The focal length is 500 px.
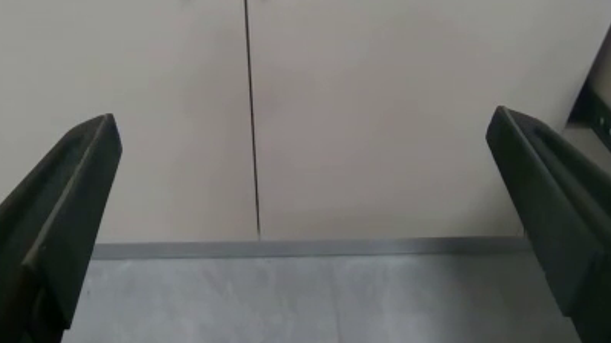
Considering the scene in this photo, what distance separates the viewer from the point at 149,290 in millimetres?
815

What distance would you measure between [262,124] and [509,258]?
533 mm

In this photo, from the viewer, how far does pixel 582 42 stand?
0.569 m

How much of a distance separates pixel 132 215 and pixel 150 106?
202 mm

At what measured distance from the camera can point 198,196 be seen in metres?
0.697

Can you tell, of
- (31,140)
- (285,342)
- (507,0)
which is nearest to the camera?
(507,0)

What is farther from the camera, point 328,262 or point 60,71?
point 328,262

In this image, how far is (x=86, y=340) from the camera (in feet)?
2.449

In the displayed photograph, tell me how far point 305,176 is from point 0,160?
40.5 cm

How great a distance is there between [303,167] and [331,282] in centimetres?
25.7

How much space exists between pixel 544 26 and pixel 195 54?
38.3 cm

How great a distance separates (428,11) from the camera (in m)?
0.530

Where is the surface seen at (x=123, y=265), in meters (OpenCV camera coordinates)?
(-0.319, 0.164, 0.847)

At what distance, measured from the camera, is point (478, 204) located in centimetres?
74.5

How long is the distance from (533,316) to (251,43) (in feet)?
2.031

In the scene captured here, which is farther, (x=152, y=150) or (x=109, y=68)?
(x=152, y=150)

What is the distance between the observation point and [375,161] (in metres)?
0.674

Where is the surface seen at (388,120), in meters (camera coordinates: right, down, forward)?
(0.100, -0.063, 0.628)

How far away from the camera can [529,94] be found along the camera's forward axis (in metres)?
0.613

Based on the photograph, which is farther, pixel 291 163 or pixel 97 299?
pixel 97 299

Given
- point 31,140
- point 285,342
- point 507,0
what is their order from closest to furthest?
point 507,0, point 31,140, point 285,342

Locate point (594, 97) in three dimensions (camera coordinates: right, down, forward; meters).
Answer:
(0.344, -0.089, 0.616)

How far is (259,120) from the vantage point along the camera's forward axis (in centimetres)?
61.3
